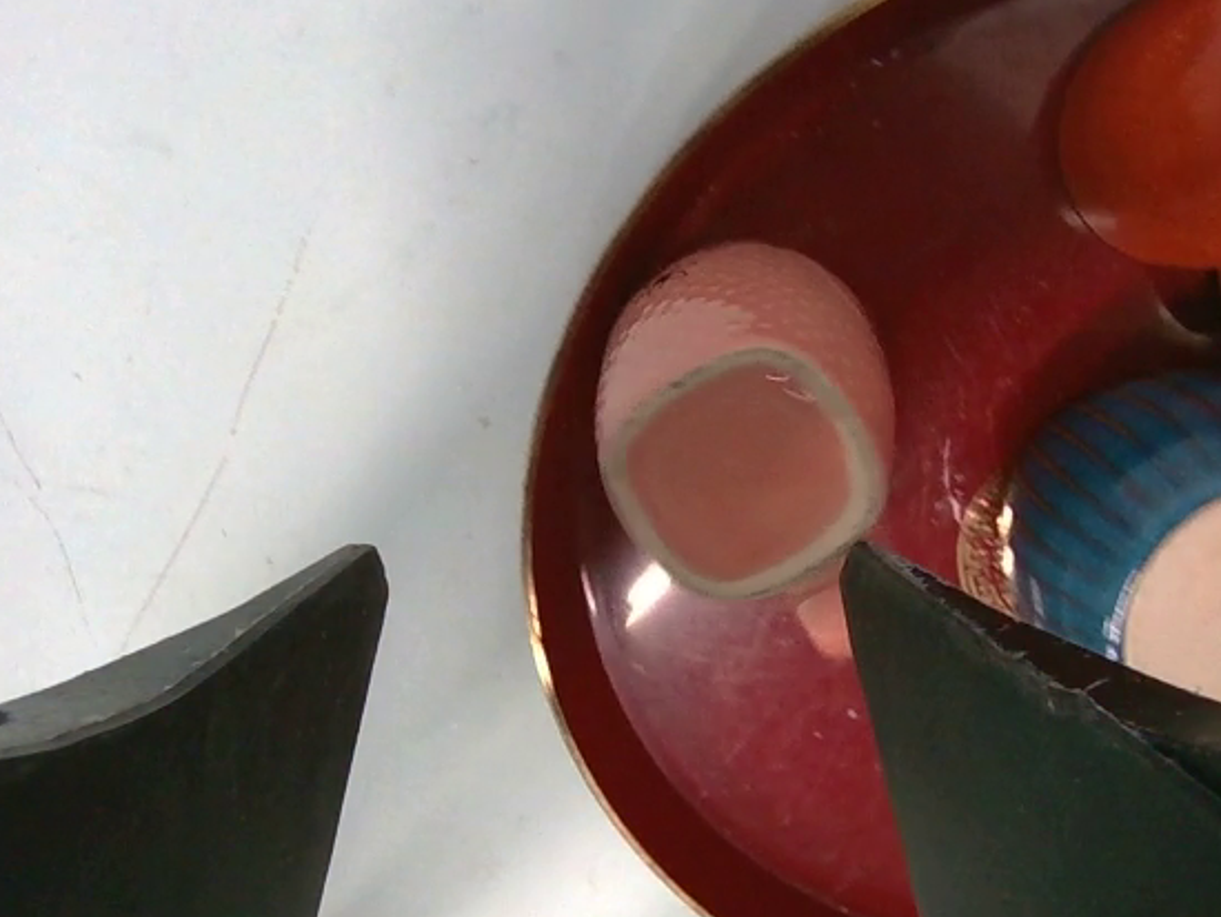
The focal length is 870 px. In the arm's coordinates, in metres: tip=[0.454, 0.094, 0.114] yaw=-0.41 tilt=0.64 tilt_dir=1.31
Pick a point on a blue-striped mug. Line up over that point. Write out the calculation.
Blue-striped mug: at (1164, 525)
Spot straight below the gripper: (654, 440)
Gap right in the picture ≈ 0.103 m
Gap up in the picture ≈ 0.000 m
Picture right, in the arm's axes = (cos(yaw), sin(yaw)) = (cos(-0.41), sin(-0.41)) = (0.917, -0.399)
Picture up, in the arm's axes = (-sin(yaw), cos(yaw)) = (0.399, 0.917)
Move = gap right × picture right + gap up × picture up = 0.103 × (0.917, -0.399) + 0.000 × (0.399, 0.917) = (0.094, -0.041) m
Target = tip + move = (0.454, 0.094) + (0.094, -0.041) = (0.548, 0.053) m
Distance to move = √(0.094² + (-0.041)²) = 0.103 m
Already lined up (within 0.02 m)? 0.103 ≥ 0.02, so no
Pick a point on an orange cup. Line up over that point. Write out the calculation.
Orange cup: at (1197, 103)
Spot straight below the gripper: (654, 440)
Gap right in the picture ≈ 0.105 m
Gap up in the picture ≈ 0.078 m
Picture right, in the arm's axes = (cos(yaw), sin(yaw)) = (cos(-0.41), sin(-0.41)) = (0.917, -0.399)
Picture up, in the arm's axes = (-sin(yaw), cos(yaw)) = (0.399, 0.917)
Move = gap right × picture right + gap up × picture up = 0.105 × (0.917, -0.399) + 0.078 × (0.399, 0.917) = (0.127, 0.030) m
Target = tip + move = (0.454, 0.094) + (0.127, 0.030) = (0.581, 0.124) m
Distance to move = √(0.127² + 0.030²) = 0.130 m
Already lined up (within 0.02 m)? 0.130 ≥ 0.02, so no
